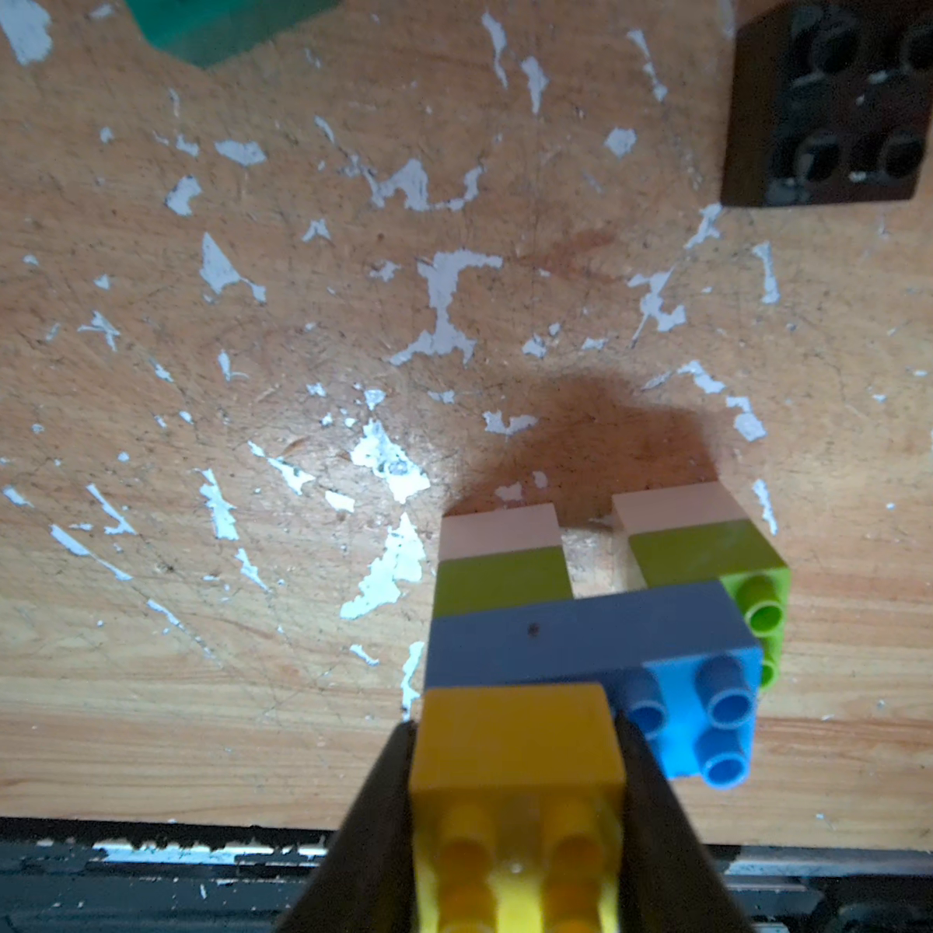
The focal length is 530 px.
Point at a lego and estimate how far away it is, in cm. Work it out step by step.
Pixel: (515, 772)
Opposite edges: (411, 808), (621, 808)
Size in the image = 621 − 411 = 210 px
True size ≈ 2.9 cm
Distance = focal length × true size / size in the image = 530 × 2.9 / 210 = 7.3 cm
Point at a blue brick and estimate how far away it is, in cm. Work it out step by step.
Pixel: (665, 646)
Opposite edges: (429, 652), (755, 688)
Size in the image = √((755 − 429)² + (688 − 652)²) = 328 px
True size ≈ 6.1 cm
Distance = focal length × true size / size in the image = 530 × 6.1 / 328 = 9.9 cm
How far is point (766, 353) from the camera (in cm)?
13.5
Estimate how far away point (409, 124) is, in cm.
11.0
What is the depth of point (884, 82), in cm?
9.7
